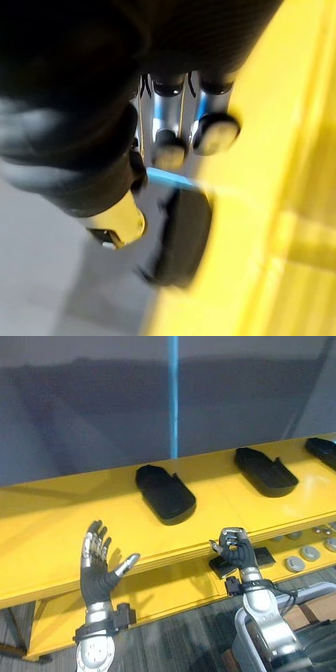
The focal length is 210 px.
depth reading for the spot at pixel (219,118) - 11.2cm
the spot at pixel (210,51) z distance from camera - 7.1cm
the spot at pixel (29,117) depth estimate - 5.1cm
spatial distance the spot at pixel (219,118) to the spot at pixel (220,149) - 1.7cm
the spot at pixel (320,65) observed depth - 20.3cm
